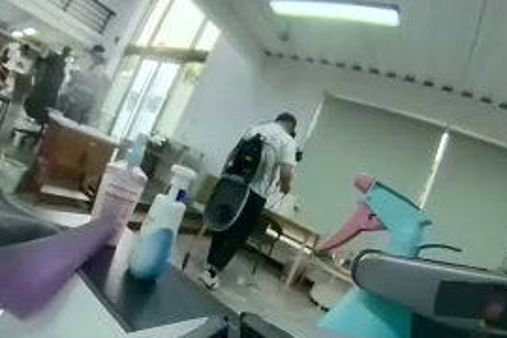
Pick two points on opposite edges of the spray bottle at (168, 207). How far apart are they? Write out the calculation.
Physical size ≈ 16.7 cm
Opposite edges: (142, 278), (184, 167)
Size in pixels = √((184 - 142)² + (278 - 167)²) = 119 px
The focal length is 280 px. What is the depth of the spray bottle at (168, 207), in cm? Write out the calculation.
Depth = focal length · physical size / size in pixels = 280 · 16.7 / 119 = 39.3 cm
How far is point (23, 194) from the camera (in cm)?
211.1
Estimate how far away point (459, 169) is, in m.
2.82
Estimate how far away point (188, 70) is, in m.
4.54
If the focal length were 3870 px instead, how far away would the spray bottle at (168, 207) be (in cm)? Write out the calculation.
Depth = focal length · physical size / size in pixels = 3870 · 16.7 / 119 = 543.1 cm
